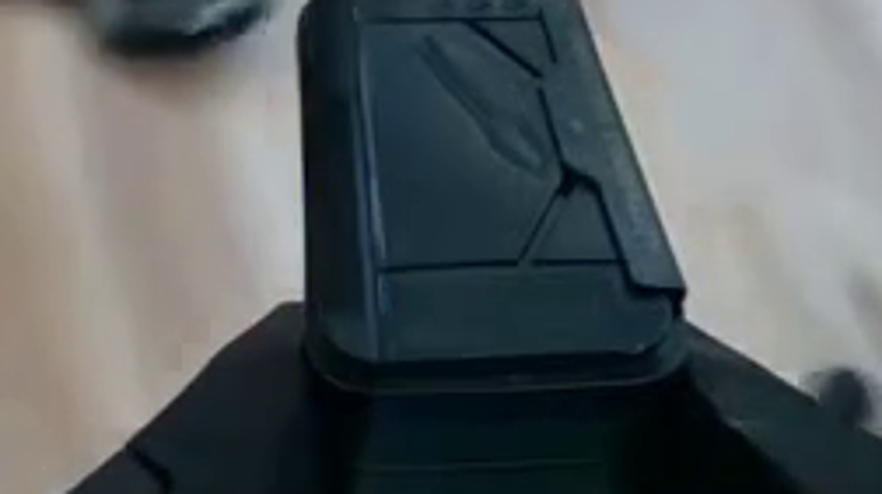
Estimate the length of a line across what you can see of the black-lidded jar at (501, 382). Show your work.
Physical size ≈ 2.6 cm
Edges: (324, 387), (664, 379)
Size in the image = sqrt((664 - 324)^2 + (387 - 379)^2) = 340 px
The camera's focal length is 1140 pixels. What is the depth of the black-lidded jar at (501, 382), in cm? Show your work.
Distance from the camera = focal length * physical size / size in the image = 1140 * 2.6 / 340 = 8.7 cm
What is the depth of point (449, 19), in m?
0.12
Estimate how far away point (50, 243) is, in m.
0.29
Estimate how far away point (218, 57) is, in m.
0.32
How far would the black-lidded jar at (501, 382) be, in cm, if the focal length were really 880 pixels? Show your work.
Distance from the camera = focal length * physical size / size in the image = 880 * 2.6 / 340 = 6.7 cm
